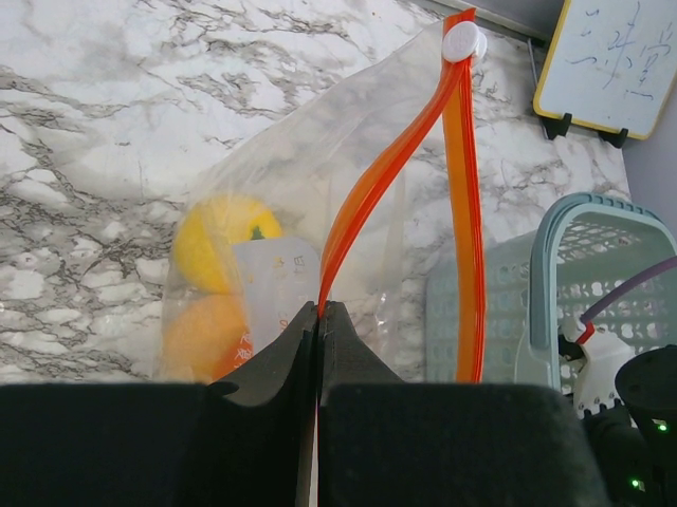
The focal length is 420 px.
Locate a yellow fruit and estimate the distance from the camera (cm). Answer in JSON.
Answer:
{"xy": [222, 238], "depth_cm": 30.8}

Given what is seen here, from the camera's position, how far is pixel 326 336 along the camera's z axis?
106mm

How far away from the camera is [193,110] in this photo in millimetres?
366

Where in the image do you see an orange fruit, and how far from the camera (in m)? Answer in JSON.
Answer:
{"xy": [196, 338], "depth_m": 0.316}

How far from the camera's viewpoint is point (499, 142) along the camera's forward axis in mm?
553

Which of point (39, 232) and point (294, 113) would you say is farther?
point (294, 113)

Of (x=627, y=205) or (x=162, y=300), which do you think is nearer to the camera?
(x=162, y=300)

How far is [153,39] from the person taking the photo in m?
0.360

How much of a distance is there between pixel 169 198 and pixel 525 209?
44.2cm

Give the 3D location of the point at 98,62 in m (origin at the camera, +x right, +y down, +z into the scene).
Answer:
(-0.199, -0.161, 0.336)

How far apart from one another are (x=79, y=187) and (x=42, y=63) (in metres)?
0.101

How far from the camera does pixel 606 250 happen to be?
408 millimetres

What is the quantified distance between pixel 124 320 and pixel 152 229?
75 mm

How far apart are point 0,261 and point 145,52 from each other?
20.5cm

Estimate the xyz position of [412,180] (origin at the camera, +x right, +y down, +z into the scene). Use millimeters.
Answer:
(79, -90, 470)

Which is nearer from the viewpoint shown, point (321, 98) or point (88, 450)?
point (88, 450)

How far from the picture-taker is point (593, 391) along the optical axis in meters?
0.329

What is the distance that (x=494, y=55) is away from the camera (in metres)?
0.580

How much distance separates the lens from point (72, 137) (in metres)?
0.318
